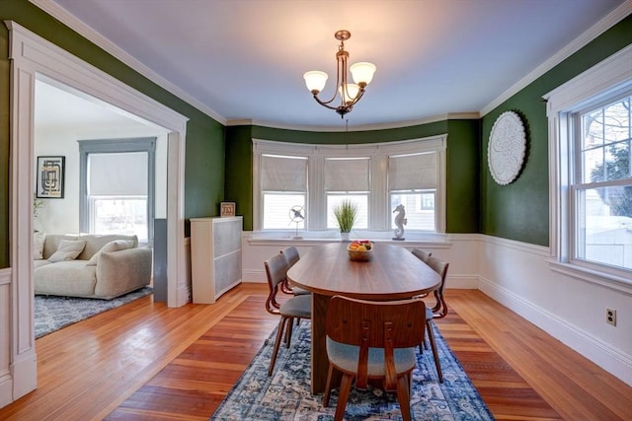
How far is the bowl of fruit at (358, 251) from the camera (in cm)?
226.6
